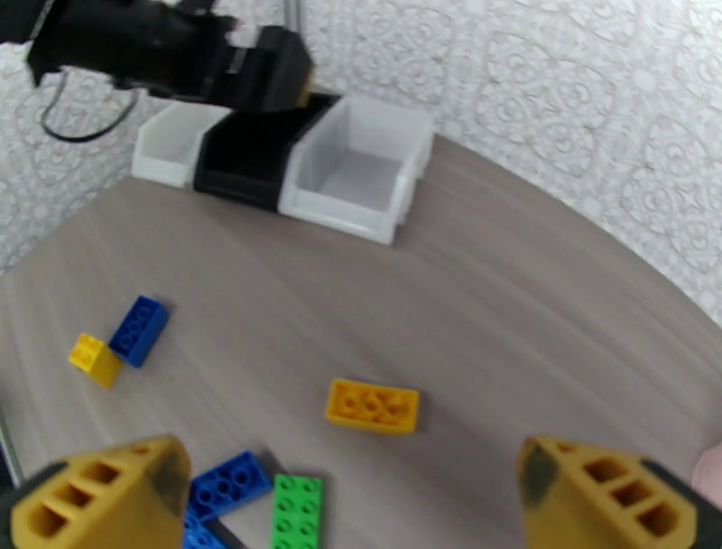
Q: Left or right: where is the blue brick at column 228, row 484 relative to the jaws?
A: Left.
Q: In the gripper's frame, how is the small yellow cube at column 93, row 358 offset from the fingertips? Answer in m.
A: Left 0.230 m, down 0.096 m, forward 0.139 m.
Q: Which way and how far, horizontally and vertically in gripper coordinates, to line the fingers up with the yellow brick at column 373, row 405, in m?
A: Right 0.010 m, down 0.124 m.
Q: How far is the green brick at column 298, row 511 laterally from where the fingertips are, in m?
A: Left 0.042 m.
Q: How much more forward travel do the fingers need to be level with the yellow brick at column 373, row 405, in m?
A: Approximately 0.139 m.
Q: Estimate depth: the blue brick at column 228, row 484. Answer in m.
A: Approximately 0.226 m.
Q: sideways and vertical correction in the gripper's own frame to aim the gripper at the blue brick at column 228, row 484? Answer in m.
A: Left 0.094 m, down 0.150 m.
